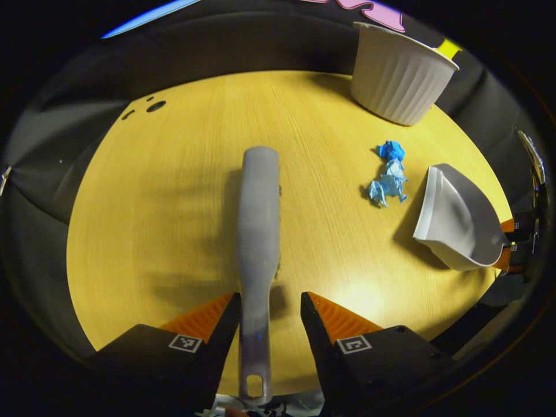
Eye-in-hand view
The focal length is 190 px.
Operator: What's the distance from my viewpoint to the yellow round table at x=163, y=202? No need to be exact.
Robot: 0.19 metres
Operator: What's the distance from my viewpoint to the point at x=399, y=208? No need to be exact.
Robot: 0.19 metres
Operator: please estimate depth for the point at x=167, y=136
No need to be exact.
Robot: 0.23 metres
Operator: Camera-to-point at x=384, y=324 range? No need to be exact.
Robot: 0.14 metres
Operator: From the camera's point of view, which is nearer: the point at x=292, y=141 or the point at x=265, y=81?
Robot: the point at x=292, y=141
